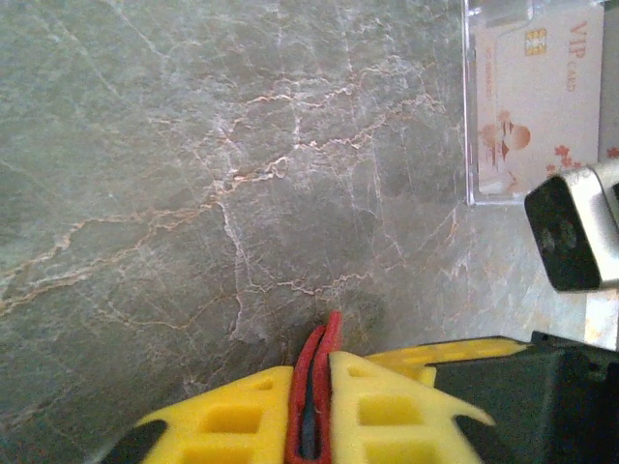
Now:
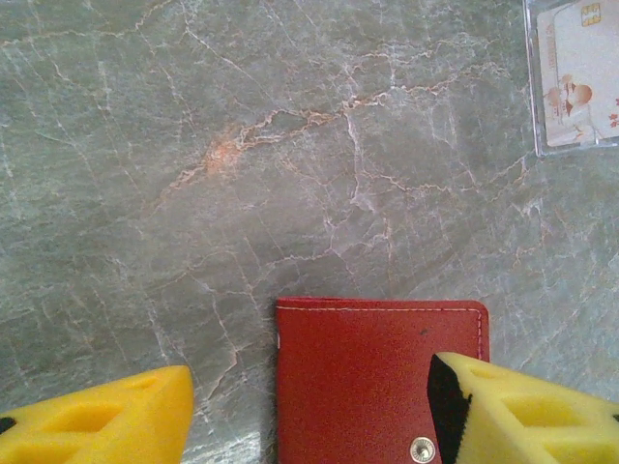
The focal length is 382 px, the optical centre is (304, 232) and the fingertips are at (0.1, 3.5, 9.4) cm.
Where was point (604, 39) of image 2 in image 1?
[548, 74]
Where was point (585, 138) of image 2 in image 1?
[519, 188]
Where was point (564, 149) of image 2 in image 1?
[496, 198]
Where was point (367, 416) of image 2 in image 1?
out of view
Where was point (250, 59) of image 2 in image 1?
[11, 130]
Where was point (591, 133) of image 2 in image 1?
[525, 184]
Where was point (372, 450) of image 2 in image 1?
out of view
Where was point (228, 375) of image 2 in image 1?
out of view
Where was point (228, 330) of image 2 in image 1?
out of view
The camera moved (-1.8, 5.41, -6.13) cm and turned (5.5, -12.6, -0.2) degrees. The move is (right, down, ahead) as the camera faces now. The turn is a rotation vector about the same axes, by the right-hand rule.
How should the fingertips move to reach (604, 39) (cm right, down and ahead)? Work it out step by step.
Same point in image 1: (548, 74)
Lens distortion: small
Without the rotation = (548, 74) rotated by (-5.5, 12.6, 0.2) degrees = (675, 91)
Disparity in x = 675 - 604 = 71 px
Pixels from centre = 675 - 304 = 371 px
Depth = (focal length · move right - pixels from centre · move ahead) / disparity = (382 · (-1.8) - 371 · (-6.13)) / 71 = (-687.6 - (-2274.23)) / 71 = 1586.63 / 71 = 22.3 cm
Right of the camera ≈ 17.7 cm
Down from the camera ≈ -11.4 cm
Offset = (right, down, depth) - fingertips = (17.7, -11.4, 22.3) - (0.1, 3.5, 9.4) = (17.6, -14.9, 12.9) cm
Between the fingers? no
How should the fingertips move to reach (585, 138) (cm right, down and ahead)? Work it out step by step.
Same point in image 1: (519, 188)
Lens distortion: small
Without the rotation = (519, 188) rotated by (-5.5, 12.6, 0.2) degrees = (646, 222)
Disparity in y = 222 - 138 = 84 px
Pixels from centre = 222 - 232 = -10 px
Depth = (focal length · move down - pixels from centre · move ahead) / disparity = (382 · 5.41 - (-10) · (-6.13)) / 84 = (2066.62 - 61.3) / 84 = 2005.32 / 84 = 23.9 cm
Right of the camera ≈ 17.8 cm
Down from the camera ≈ -6.0 cm
Offset = (right, down, depth) - fingertips = (17.8, -6.0, 23.9) - (0.1, 3.5, 9.4) = (17.7, -9.5, 14.5) cm
Between the fingers? no
